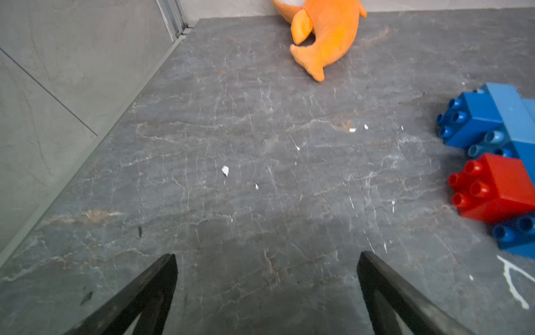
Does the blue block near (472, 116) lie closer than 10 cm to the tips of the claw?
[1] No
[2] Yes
1
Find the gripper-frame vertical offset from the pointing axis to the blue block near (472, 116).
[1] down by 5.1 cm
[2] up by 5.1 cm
2
